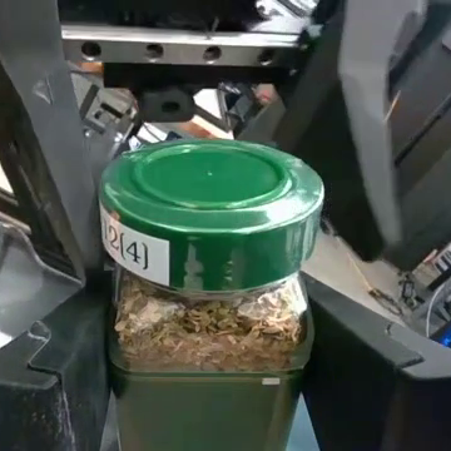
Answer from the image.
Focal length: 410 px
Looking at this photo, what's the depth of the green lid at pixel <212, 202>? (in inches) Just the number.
2.8
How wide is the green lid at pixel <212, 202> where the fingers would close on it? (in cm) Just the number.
3.9
